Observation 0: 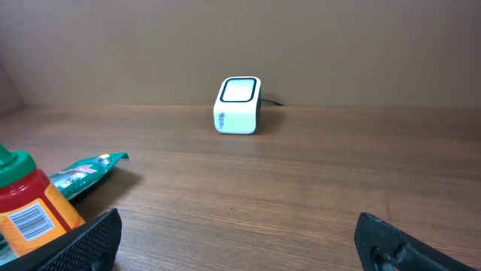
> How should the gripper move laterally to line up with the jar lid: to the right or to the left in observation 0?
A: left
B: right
A
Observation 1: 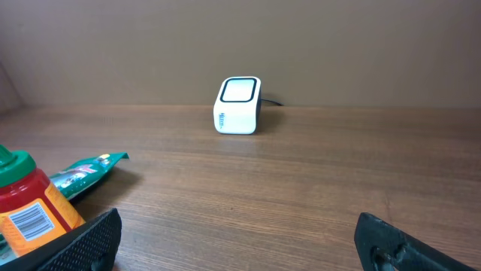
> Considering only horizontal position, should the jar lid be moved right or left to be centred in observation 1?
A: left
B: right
B
